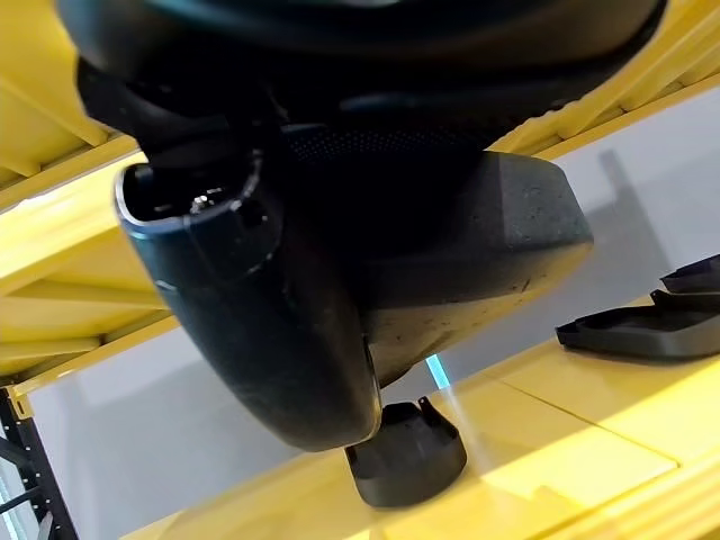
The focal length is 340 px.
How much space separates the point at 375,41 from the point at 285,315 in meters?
0.043

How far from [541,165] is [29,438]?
999mm

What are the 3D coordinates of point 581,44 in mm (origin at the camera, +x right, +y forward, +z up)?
(30, 46, 32)

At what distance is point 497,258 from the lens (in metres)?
0.072

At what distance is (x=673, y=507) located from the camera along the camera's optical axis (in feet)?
0.529

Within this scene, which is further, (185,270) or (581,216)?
(581,216)

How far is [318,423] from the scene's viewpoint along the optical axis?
80mm

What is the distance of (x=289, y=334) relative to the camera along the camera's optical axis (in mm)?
63

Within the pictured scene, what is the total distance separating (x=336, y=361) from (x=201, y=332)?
0.027 m

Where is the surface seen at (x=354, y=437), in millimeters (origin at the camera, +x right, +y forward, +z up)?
(-1, 86, -40)

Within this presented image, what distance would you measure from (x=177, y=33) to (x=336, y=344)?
0.178 ft

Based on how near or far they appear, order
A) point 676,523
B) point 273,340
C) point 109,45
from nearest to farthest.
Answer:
point 109,45 → point 273,340 → point 676,523

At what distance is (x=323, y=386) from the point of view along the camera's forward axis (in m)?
0.073

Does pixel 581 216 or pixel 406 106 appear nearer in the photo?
pixel 406 106

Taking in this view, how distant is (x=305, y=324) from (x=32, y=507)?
3.285 ft

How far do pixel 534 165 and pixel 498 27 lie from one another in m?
0.044

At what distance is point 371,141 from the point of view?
0.061 meters

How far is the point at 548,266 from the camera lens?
81 mm

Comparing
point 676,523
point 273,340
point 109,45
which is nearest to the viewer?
point 109,45

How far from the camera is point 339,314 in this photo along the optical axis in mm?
68

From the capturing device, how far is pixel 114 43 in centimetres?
4.2

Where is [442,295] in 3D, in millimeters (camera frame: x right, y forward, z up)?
(19, 75, -4)
